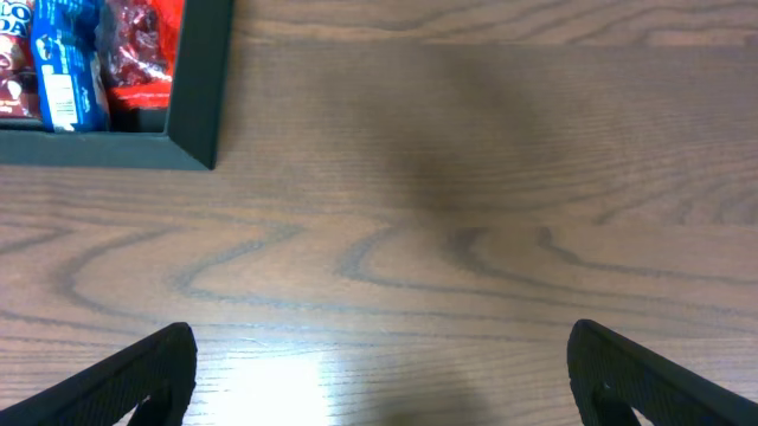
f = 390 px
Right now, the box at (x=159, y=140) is 22.7 centimetres from the gripper tips.
